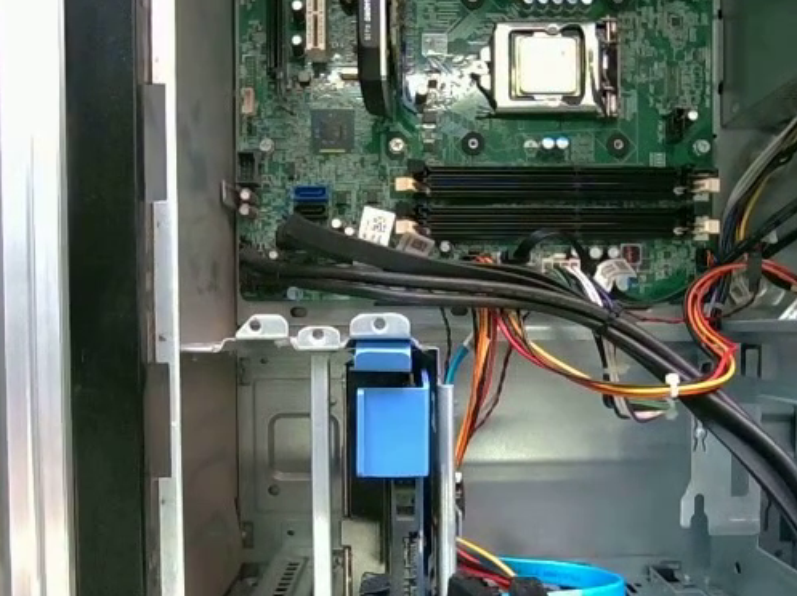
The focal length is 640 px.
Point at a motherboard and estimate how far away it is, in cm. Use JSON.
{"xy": [438, 106], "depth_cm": 32.2}
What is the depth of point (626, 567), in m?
0.346
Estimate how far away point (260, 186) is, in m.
0.319
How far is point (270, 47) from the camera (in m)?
0.317
